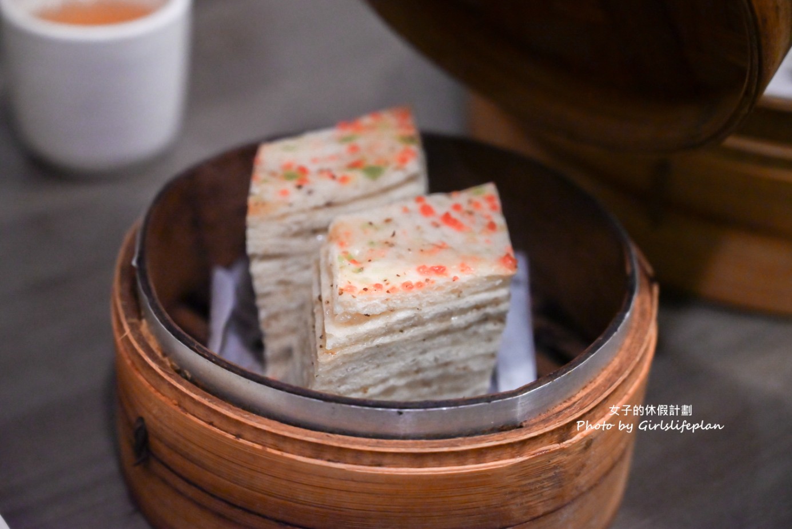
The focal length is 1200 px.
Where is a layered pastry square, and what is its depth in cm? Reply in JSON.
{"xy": [313, 205], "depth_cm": 29.5}
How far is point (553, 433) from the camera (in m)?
0.260
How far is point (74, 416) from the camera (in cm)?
32.6
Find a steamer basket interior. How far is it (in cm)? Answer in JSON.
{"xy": [530, 213], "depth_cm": 33.0}
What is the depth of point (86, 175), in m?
0.403
